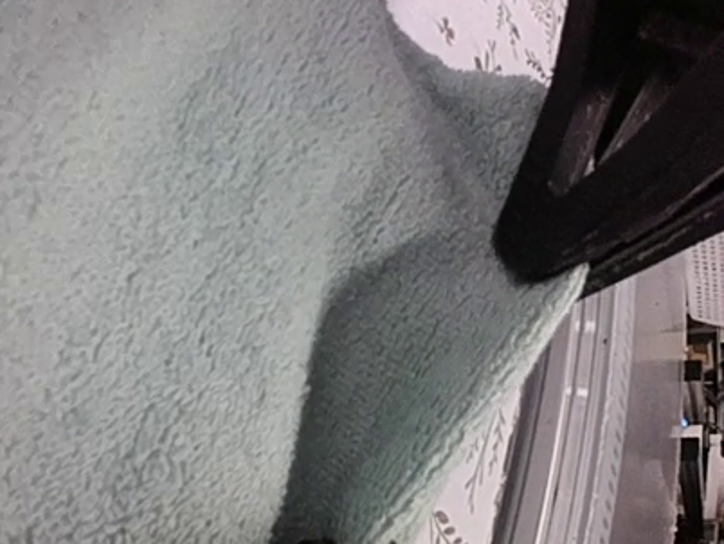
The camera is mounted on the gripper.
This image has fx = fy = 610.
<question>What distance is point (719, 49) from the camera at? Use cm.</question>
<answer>7.6cm</answer>
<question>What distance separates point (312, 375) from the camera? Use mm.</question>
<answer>99mm</answer>
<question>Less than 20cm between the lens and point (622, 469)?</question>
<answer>no</answer>
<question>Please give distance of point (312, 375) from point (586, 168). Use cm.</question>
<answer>6.4cm</answer>
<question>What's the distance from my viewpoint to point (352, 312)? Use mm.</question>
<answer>103mm</answer>
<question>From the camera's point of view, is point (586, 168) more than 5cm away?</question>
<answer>yes</answer>
